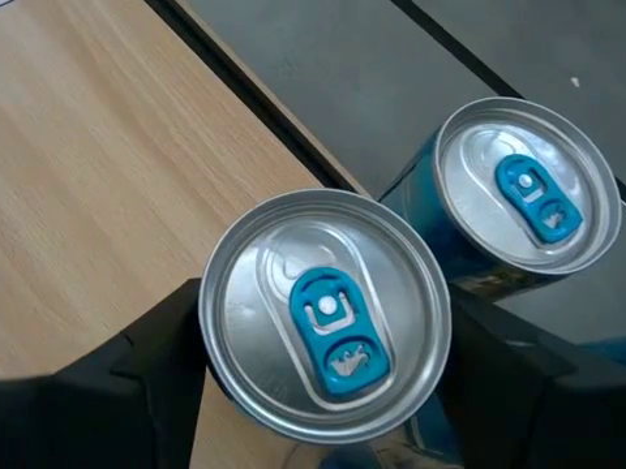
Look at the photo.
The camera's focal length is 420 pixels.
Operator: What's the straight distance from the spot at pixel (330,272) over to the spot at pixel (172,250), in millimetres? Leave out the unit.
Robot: 154
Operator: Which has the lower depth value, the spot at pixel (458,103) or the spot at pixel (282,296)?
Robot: spot at pixel (282,296)
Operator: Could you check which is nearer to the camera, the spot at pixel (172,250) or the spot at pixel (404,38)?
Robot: spot at pixel (172,250)
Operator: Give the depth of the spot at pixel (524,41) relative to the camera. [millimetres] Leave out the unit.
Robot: 1698
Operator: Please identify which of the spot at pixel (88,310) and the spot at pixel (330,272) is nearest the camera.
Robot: spot at pixel (330,272)
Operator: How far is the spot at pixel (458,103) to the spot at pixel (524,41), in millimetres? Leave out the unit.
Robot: 467
